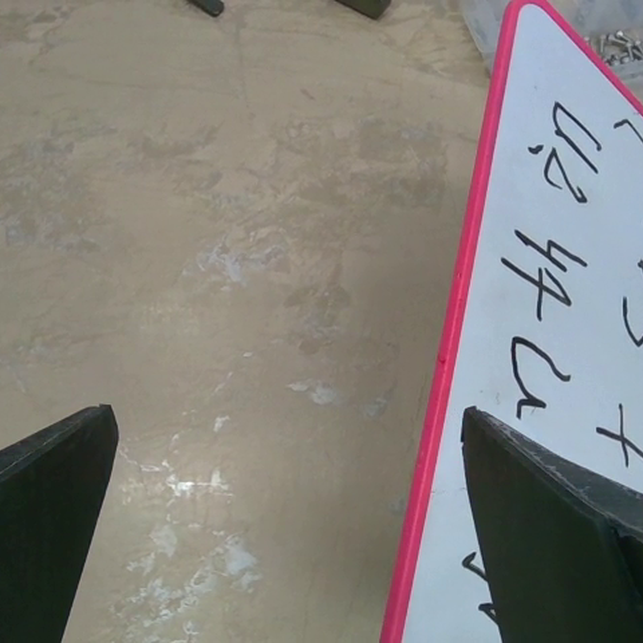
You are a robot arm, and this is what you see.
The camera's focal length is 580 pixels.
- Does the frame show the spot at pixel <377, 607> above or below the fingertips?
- below
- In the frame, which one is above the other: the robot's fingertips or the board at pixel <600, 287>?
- the board at pixel <600, 287>
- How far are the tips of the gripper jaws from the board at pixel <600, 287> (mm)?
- approx. 222 mm
